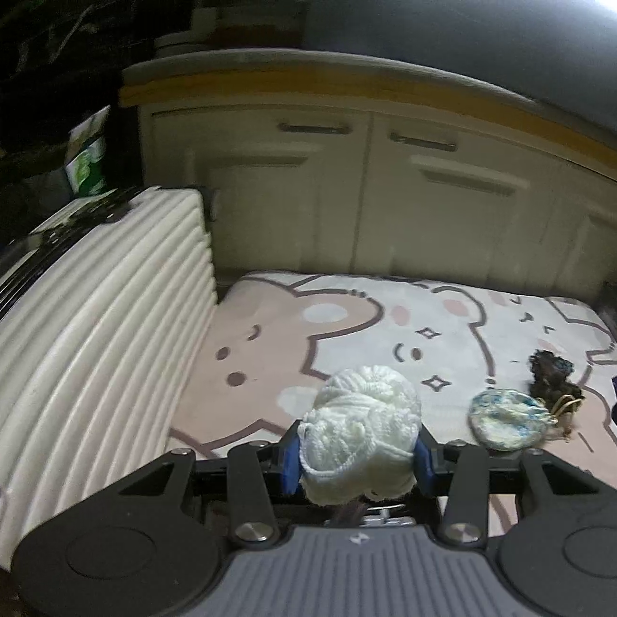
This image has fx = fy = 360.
Measure the width of the white yarn ball from the image.
A. 27 mm
B. 44 mm
B

Distance of the white yarn ball from the lens?
A. 232 mm
B. 433 mm
C. 124 mm
C

How far away does the bear-print bedsheet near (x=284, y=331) sit from the point where this was shot?
A. 489 mm
B. 901 mm
A

Please give distance of the white yarn ball near (x=358, y=435) from the bear-print bedsheet near (x=284, y=331).
A. 186 mm
B. 383 mm
B

